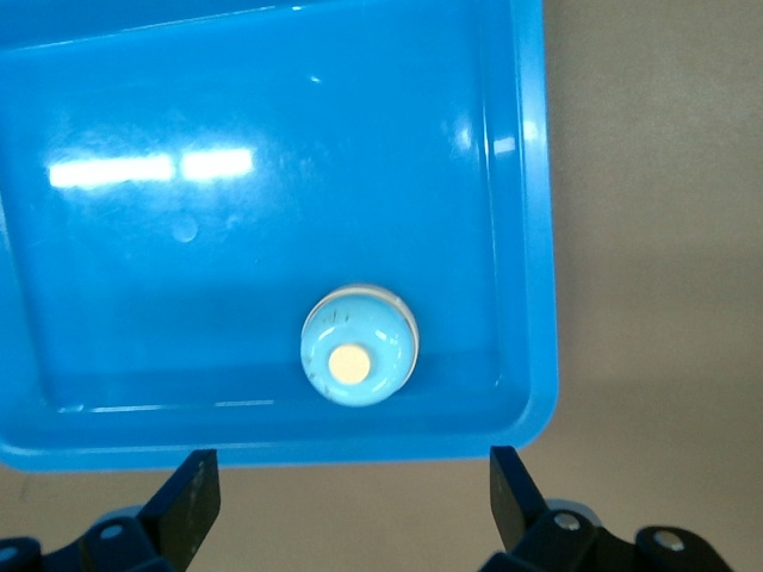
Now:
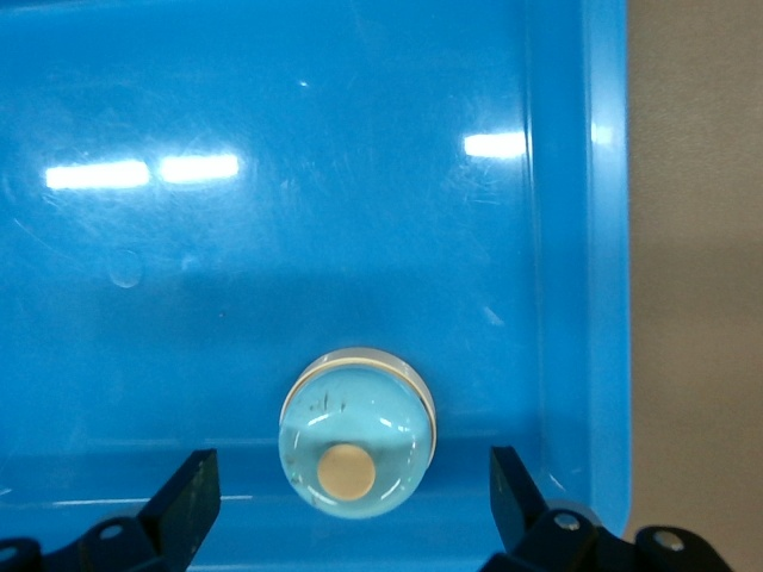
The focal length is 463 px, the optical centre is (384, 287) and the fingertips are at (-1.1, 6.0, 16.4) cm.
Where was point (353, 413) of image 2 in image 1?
[355, 325]
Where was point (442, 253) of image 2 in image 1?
[422, 212]
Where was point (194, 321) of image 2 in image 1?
[237, 265]
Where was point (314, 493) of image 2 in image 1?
[326, 383]
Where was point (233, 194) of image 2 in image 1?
[264, 170]
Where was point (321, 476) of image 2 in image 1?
[331, 367]
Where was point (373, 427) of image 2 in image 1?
[369, 333]
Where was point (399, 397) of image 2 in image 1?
[389, 315]
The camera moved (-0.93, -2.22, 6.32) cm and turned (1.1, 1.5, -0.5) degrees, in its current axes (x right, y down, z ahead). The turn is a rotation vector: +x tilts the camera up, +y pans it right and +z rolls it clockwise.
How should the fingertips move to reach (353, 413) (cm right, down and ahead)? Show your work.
In image 1: (355, 325)
Lens distortion: small
Without the rotation = (355, 325) rotated by (-1.1, -1.5, 0.5) degrees = (342, 334)
Parallax in y = 334 − 413 = -79 px
Pixels from centre = 334 − 287 = 47 px
Depth = (focal length × move down − pixels from centre × move ahead) ÷ parallax = (463 × (-2.22) − 47 × 6.32) ÷ (-79) = (-1027.86 − 297.04) ÷ (-79) = -1324.9 ÷ (-79) = 16.8 cm
Right of the camera = (x − centre x) × depth ÷ focal length = (353 − 384) × 16.8 ÷ 463 = -1.1 cm
Down from the camera = (y − centre y) × depth ÷ focal length = (413 − 287) × 16.8 ÷ 463 = 4.6 cm
Offset = (right, down, depth) − fingertips = (-1.1, 4.6, 16.8) − (-1.1, 6.0, 16.4) = (0.0, -1.4, 0.4) cm
Between the fingers? maybe
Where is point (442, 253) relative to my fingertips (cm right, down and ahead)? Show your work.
In image 1: (422, 212)
Lens distortion: small
Without the rotation = (422, 212) rotated by (-1.1, -1.5, 0.5) degrees = (410, 222)
Parallax in x = 410 − 442 = -32 px
Pixels from centre = 410 − 384 = 26 px
Depth = (focal length × move right − pixels from centre × move ahead) ÷ parallax = (463 × (-0.93) − 26 × 6.32) ÷ (-32) = (-430.59 − 164.32) ÷ (-32) = -594.91 ÷ (-32) = 18.6 cm
Right of the camera = (x − centre x) × depth ÷ focal length = (442 − 384) × 18.6 ÷ 463 = 2.3 cm
Down from the camera = (y − centre y) × depth ÷ focal length = (253 − 287) × 18.6 ÷ 463 = -1.4 cm
Offset = (right, down, depth) − fingertips = (2.3, -1.4, 18.6) − (-1.1, 6.0, 16.4) = (3.4, -7.4, 2.2) cm
Between the fingers? no
